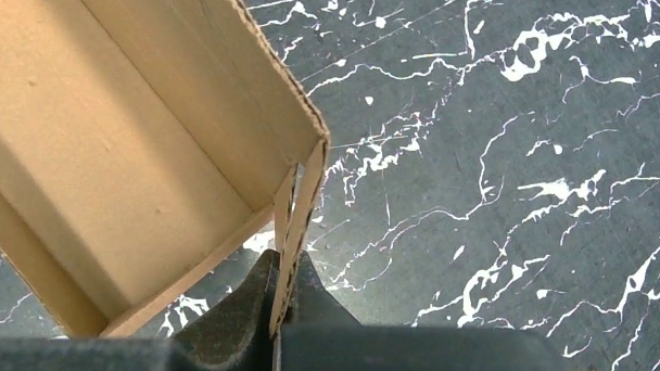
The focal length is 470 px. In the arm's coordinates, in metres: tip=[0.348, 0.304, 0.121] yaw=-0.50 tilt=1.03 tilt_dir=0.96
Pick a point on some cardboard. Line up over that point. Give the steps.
Cardboard: at (65, 63)
Spot straight below the gripper: (256, 265)
Error right in the picture ≈ -0.098 m
Error up in the picture ≈ 0.102 m
Picture right, in the arm's axes = (cos(yaw), sin(yaw)) = (cos(-0.50), sin(-0.50)) = (0.878, -0.479)
Picture up, in the arm's axes = (-sin(yaw), cos(yaw)) = (0.479, 0.878)
Move = error right × picture right + error up × picture up = -0.098 × (0.878, -0.479) + 0.102 × (0.479, 0.878) = (-0.037, 0.136) m
Target = tip + move = (0.348, 0.304) + (-0.037, 0.136) = (0.311, 0.440) m
Distance to move = √((-0.037)² + 0.136²) = 0.141 m
Lined up before moving (within 0.02 m)? 0.141 ≥ 0.02, so no
